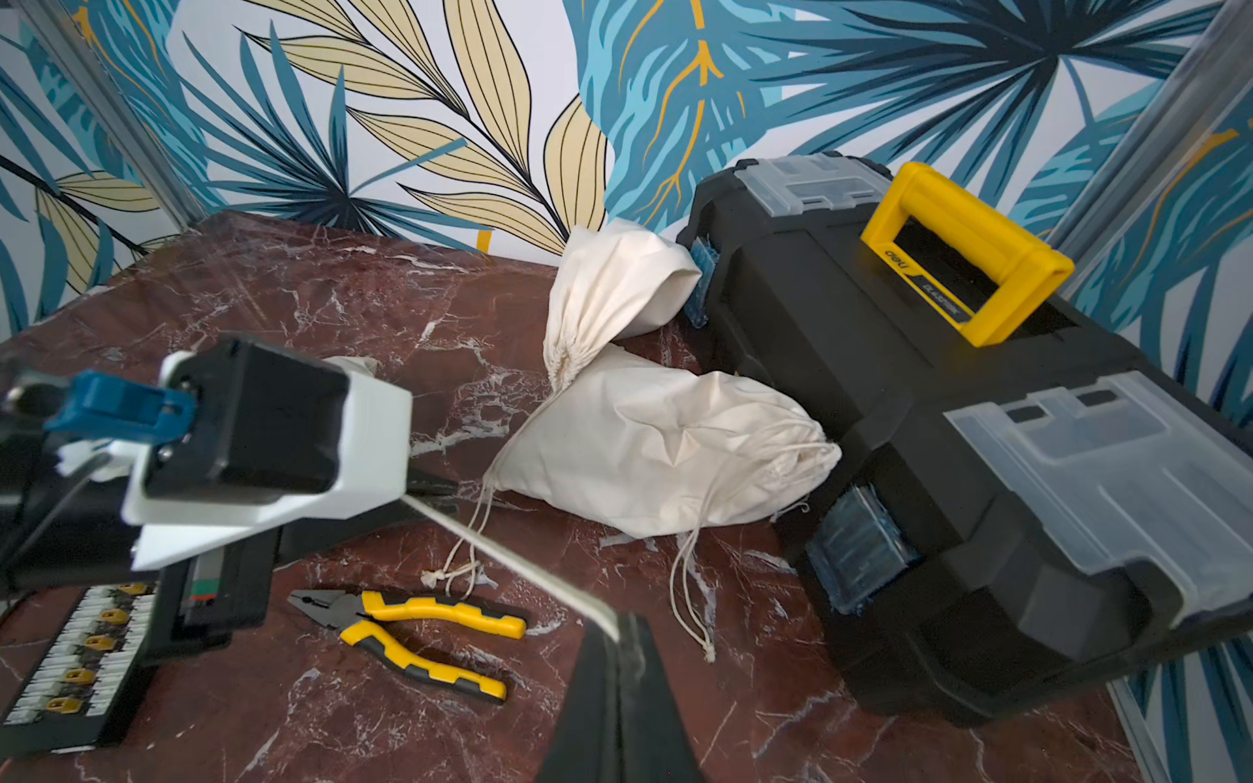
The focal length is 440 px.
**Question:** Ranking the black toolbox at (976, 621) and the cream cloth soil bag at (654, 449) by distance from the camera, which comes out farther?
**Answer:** cream cloth soil bag

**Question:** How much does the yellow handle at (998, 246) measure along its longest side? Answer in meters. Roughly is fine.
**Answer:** 0.12

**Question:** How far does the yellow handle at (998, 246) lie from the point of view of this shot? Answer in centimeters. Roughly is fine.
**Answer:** 25

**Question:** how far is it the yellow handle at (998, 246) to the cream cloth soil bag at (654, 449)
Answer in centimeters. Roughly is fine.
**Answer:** 24

